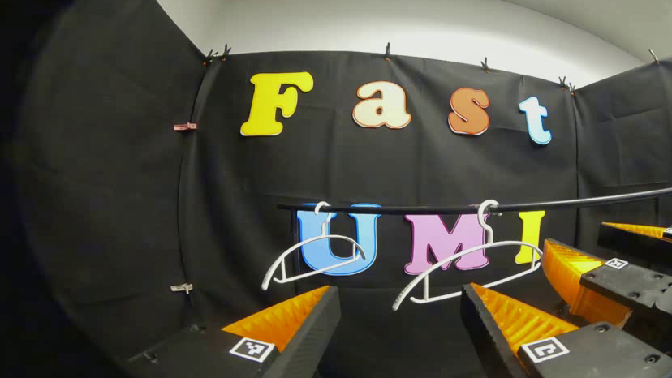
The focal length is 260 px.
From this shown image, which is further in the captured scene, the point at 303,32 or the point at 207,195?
the point at 303,32

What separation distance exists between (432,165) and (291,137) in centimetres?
58.6

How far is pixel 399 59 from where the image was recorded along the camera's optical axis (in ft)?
3.334

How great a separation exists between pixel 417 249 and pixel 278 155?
0.687 m

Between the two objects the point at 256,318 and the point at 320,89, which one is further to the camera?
the point at 320,89

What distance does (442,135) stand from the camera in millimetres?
994

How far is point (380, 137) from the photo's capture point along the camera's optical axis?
39.53 inches

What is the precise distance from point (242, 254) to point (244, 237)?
0.083 m

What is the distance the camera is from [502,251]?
0.946 metres

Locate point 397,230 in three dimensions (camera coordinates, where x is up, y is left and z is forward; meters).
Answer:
(-0.187, -0.232, 0.975)

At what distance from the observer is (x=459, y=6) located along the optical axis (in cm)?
131.0

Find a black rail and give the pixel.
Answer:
(573, 202)

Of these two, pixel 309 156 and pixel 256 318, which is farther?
pixel 309 156

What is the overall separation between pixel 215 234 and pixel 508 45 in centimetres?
213.8

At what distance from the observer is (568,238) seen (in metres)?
0.883

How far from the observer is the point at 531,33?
3.977 ft

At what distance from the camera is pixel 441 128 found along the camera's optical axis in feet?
3.267

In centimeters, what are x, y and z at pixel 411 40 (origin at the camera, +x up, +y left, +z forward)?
(107.1, -42.9, 134.7)
